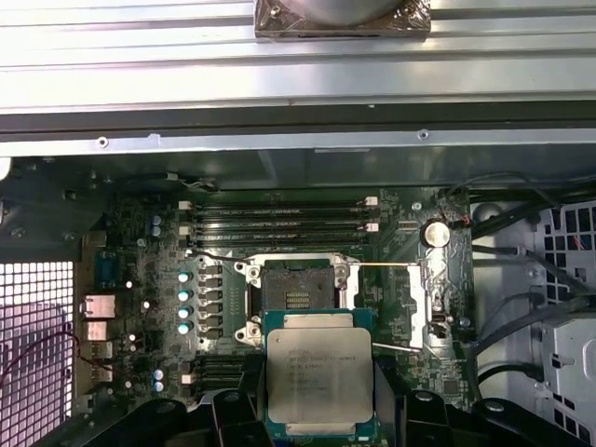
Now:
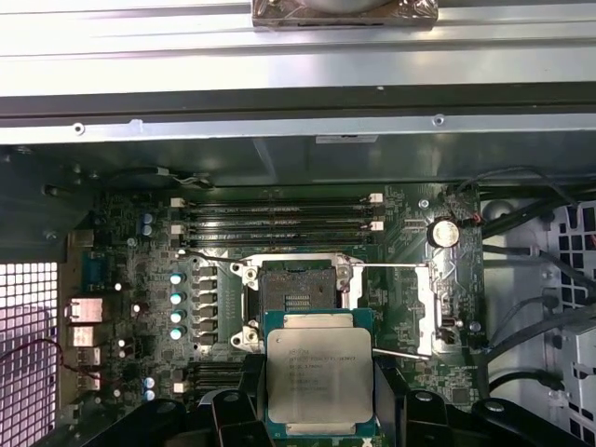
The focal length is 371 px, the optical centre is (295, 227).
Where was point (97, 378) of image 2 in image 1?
[110, 370]
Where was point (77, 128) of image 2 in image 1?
[102, 142]
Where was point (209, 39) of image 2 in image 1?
[213, 50]
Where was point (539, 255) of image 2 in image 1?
[526, 255]
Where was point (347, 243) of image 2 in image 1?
[345, 243]
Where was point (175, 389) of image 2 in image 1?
[183, 381]
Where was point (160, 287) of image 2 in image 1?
[168, 285]
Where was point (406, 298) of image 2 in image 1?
[400, 295]
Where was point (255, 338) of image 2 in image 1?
[258, 333]
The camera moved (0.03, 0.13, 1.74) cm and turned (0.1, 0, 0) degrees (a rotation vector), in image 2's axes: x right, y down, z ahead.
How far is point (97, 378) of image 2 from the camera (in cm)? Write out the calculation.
In image 1: (110, 370)
Lens distortion: small
Corrected for the turn = (110, 370) rotated by (-0.1, 0, 0) degrees = (110, 371)
Shift in x = 110 − 97 = 13 px
Pixels from centre = 110 − 295 = -185 px
Depth = (focal length × move right − pixels from centre × move ahead) ÷ shift = (371 × 0.03 − (-185) × 1.74) ÷ 13 = (11.13 − (-321.9)) ÷ 13 = 333.03 ÷ 13 = 25.6 cm
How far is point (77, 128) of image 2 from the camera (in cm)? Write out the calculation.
In image 1: (102, 142)
Lens distortion: small
Corrected for the turn = (102, 142) rotated by (-0.1, 0, 0) degrees = (102, 143)
Shift in x = 102 − 77 = 25 px
Pixels from centre = 102 − 295 = -193 px
Depth = (focal length × move right − pixels from centre × move ahead) ÷ shift = (371 × 0.03 − (-193) × 1.74) ÷ 25 = (11.13 − (-335.82)) ÷ 25 = 346.95 ÷ 25 = 13.9 cm
